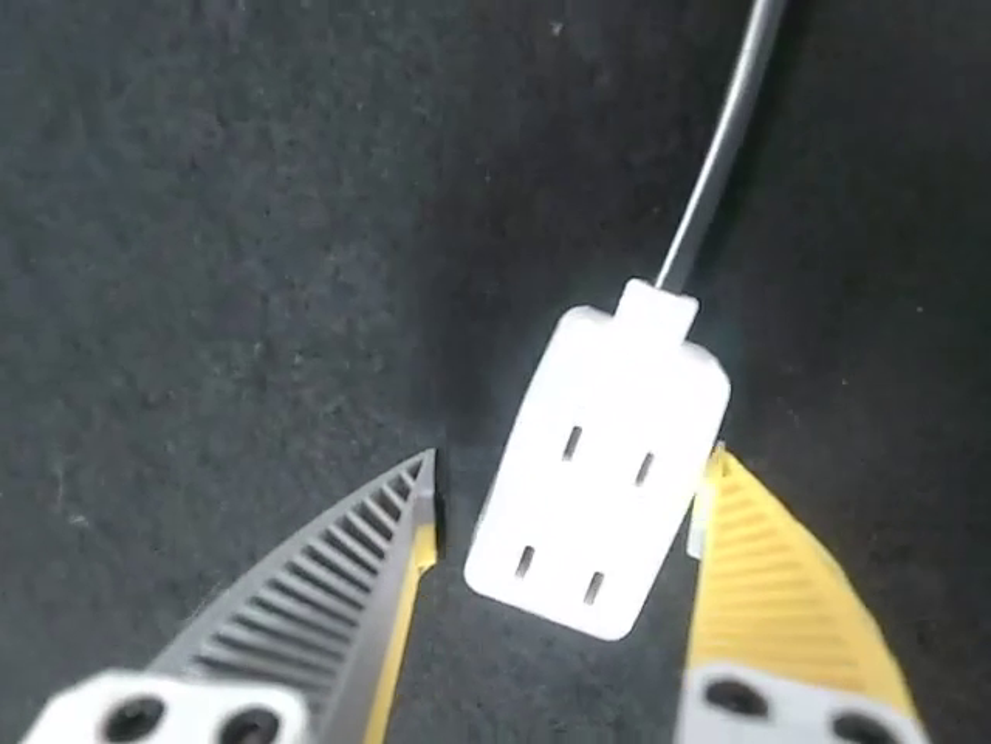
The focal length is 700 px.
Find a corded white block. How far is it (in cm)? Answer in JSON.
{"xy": [624, 403], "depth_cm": 10.7}
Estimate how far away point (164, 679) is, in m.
0.075
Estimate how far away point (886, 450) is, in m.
0.123
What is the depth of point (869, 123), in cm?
10.7
